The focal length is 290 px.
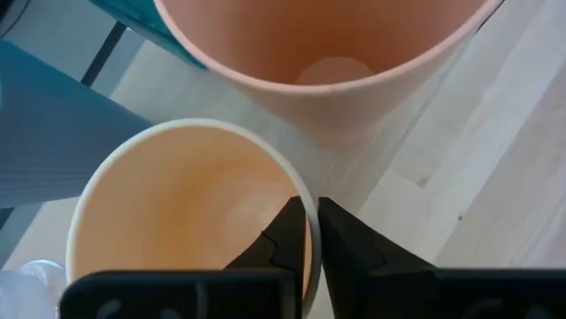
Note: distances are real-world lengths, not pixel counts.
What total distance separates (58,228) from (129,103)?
0.344ft

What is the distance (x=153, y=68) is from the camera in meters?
0.21

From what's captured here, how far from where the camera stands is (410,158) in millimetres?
304

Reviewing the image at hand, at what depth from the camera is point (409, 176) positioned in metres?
0.30

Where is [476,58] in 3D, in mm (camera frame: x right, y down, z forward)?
(203, -110, 301)

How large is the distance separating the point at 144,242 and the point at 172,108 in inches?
3.93

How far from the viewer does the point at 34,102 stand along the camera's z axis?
0.11 meters

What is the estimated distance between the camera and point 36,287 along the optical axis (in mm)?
204

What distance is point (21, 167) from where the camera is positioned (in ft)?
0.37

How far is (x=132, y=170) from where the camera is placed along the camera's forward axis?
0.390 feet

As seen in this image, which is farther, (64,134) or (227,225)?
(227,225)

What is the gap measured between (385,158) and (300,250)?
10.48 inches

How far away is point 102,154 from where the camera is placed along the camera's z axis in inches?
6.04

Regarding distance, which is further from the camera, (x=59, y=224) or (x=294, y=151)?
(x=294, y=151)

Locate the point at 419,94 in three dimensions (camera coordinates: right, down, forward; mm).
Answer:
(146, -73, 308)

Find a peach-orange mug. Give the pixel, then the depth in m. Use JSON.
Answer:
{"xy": [177, 204], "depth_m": 0.147}

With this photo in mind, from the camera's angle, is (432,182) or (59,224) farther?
(432,182)

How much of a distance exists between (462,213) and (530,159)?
0.08 meters
